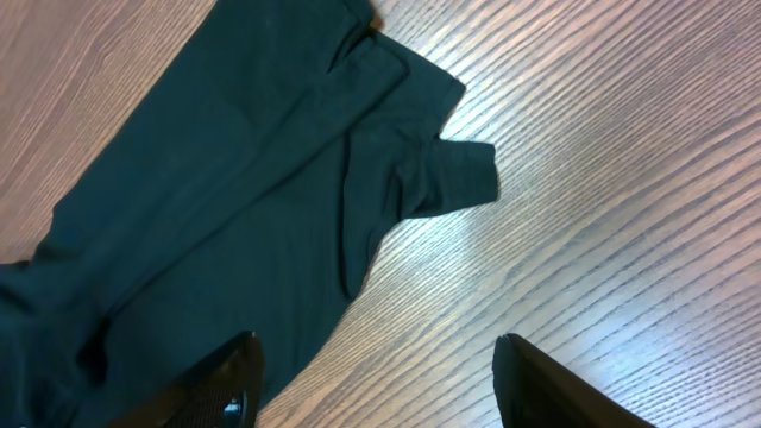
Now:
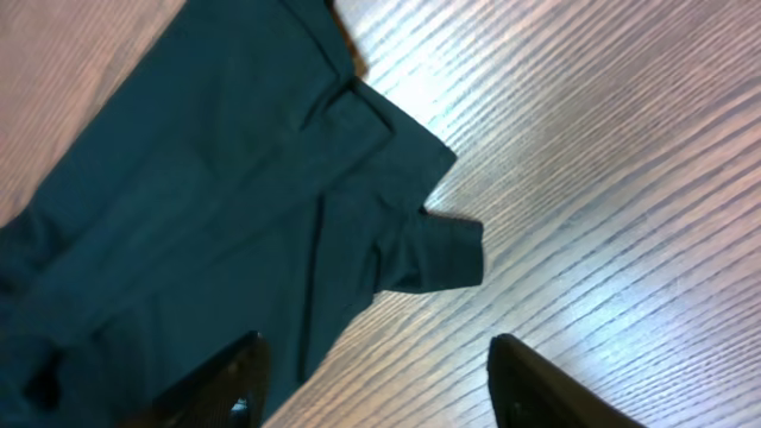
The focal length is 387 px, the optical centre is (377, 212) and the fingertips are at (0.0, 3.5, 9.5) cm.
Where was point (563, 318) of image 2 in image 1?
[571, 327]
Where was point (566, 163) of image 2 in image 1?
[572, 187]
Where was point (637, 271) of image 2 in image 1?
[638, 285]
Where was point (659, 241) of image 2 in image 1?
[656, 259]
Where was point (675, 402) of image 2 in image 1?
[679, 412]
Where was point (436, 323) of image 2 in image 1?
[455, 330]
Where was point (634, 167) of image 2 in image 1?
[632, 191]
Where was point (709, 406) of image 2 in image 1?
[710, 416]
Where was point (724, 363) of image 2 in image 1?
[722, 374]
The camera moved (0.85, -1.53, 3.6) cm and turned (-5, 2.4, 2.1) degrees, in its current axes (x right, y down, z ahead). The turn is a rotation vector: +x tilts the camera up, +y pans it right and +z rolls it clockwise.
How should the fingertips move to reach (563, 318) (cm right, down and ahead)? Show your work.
Same point in image 1: (571, 327)
Lens distortion: small
Corrected for the turn = (571, 327) rotated by (5, -2.4, -2.1) degrees = (551, 283)
Parallax in y = 283 − 318 = -35 px
Pixels from centre = 283 − 212 = 71 px
Depth = (focal length × move down − pixels from centre × move ahead) ÷ parallax = (387 × (-1.53) − 71 × 3.6) ÷ (-35) = (-592.11 − 255.6) ÷ (-35) = -847.71 ÷ (-35) = 24.2 cm
Right of the camera = (x − centre x) × depth ÷ focal length = (563 − 377) × 24.2 ÷ 387 = 11.6 cm
Down from the camera = (y − centre y) × depth ÷ focal length = (318 − 212) × 24.2 ÷ 387 = 6.6 cm
From the fingertips = (right, down, depth) − fingertips = (11.6, 6.6, 24.2) − (0.0, 3.5, 9.5) = (11.6, 3.1, 14.7) cm
Is that point where the fingertips would close? no
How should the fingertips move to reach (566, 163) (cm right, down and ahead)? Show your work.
Same point in image 1: (572, 187)
Lens distortion: small
Corrected for the turn = (572, 187) rotated by (5, -2.4, -2.1) degrees = (552, 147)
Parallax in y = 147 − 163 = -16 px
Pixels from centre = 147 − 212 = -65 px
Depth = (focal length × move down − pixels from centre × move ahead) ÷ parallax = (387 × (-1.53) − (-65) × 3.6) ÷ (-16) = (-592.11 − (-234)) ÷ (-16) = -358.11 ÷ (-16) = 22.4 cm
Right of the camera ≈ 11.1 cm
Down from the camera ≈ -2.9 cm
From the fingertips = (right, down, depth) − fingertips = (11.1, -2.9, 22.4) − (0.0, 3.5, 9.5) = (11.1, -6.4, 12.9) cm
Is that point where the fingertips would close? no
